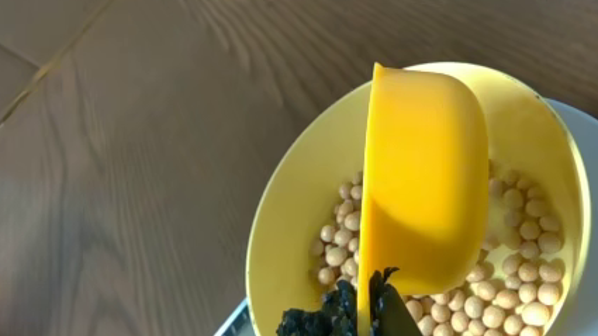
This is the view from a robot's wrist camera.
- Guess how far the bowl near column 277, row 215 is from the lens. Answer in a sentence.
- It's roughly 0.186 m from the lens.
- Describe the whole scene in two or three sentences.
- A pale yellow bowl holding many small, round, beige beans or balls sits on a surface, with a whitish object partly visible beneath it. A bright orange-yellow curved piece extends over the bowl, with something black and jagged near its lower end.
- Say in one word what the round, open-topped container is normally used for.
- Holding
- How much extra depth does point column 322, row 27 have over the bright yellow scoop near column 424, row 179? Answer in a sentence.
- It's 0.274 m deeper.
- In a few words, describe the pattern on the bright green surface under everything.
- It's brown, with a wood-grain pattern.
